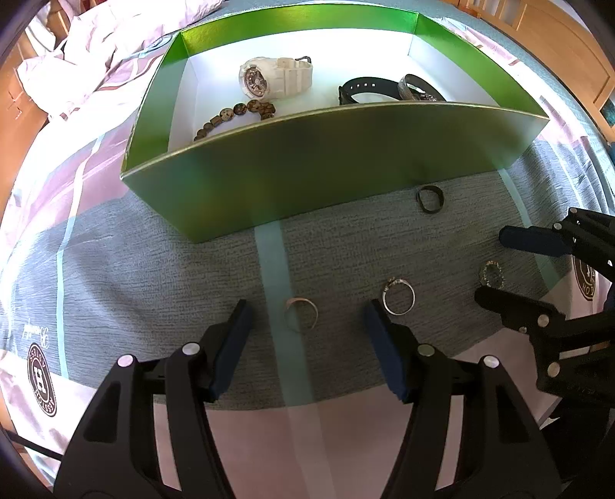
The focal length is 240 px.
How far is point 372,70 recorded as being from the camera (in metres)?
0.198

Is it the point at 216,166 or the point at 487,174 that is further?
the point at 487,174

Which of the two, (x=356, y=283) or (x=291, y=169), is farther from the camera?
(x=356, y=283)

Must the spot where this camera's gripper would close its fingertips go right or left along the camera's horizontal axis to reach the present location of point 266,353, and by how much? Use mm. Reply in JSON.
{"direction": "left", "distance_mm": 20}

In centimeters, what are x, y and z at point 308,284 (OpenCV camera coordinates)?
(0.1, 2.1, 12.5)

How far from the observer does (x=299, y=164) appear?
9.5 centimetres

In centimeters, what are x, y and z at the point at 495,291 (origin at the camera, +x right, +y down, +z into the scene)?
(10.6, 2.6, 10.0)

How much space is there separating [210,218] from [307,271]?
0.191ft

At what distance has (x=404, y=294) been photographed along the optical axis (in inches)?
4.78

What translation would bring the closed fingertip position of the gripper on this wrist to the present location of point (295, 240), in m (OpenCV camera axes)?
(-0.007, -0.037, 0.002)

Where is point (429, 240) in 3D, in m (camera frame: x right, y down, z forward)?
(0.075, -0.003, 0.132)

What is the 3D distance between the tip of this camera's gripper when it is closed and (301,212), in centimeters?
5.4

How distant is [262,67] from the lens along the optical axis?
141mm

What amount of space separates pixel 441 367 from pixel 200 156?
11.1 cm

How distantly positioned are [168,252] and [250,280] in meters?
0.058

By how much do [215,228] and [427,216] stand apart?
0.129 metres

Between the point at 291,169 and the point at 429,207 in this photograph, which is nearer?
the point at 291,169

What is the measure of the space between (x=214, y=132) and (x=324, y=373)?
0.186m

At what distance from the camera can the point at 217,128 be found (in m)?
0.166

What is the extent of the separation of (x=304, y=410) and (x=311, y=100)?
222 millimetres

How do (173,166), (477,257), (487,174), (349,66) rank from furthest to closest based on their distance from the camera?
(349,66)
(487,174)
(477,257)
(173,166)

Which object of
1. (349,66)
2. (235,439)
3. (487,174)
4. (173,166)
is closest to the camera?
(173,166)

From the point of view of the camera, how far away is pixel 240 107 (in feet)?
0.543

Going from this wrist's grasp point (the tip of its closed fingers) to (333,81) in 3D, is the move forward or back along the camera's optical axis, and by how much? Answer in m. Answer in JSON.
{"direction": "forward", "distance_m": 0.056}

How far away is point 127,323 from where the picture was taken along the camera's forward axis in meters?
0.114

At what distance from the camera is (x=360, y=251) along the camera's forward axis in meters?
0.130

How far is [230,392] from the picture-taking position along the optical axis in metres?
0.104
